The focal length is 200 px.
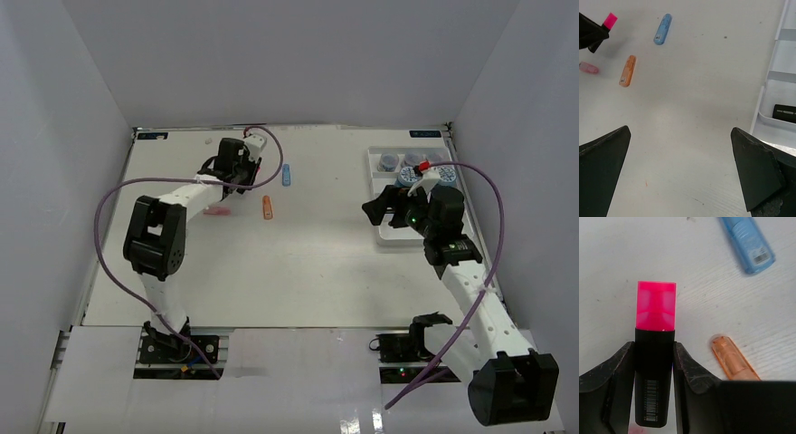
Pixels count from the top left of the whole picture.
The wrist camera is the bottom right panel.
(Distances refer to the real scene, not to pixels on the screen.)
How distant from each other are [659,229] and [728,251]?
73 mm

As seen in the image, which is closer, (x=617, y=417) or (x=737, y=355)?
(x=617, y=417)

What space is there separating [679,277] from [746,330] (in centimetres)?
8.4

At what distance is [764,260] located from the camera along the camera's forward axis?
19.3cm

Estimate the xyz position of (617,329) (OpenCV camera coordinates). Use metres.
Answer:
(-0.073, 0.004, 0.207)

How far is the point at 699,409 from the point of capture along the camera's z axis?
0.168ft

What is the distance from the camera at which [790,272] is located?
0.208m

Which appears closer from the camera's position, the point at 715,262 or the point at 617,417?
the point at 617,417

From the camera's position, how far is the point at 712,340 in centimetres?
20.8

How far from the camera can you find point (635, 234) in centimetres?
20.4

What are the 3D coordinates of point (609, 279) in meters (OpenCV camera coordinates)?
(-0.081, -0.048, 0.206)

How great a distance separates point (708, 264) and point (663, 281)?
4.7 cm

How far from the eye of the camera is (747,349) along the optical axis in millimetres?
210

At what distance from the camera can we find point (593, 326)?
0.207 metres

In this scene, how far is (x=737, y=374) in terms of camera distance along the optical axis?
0.198m

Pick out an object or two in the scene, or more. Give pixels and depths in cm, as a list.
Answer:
- translucent orange pastel highlighter (734, 361): 19.8 cm
- pink cap (655, 305): 12.6 cm
- pastel blue highlighter (744, 234): 19.3 cm

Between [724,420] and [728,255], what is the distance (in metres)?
0.194

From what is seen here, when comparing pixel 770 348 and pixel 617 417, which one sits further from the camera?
pixel 770 348
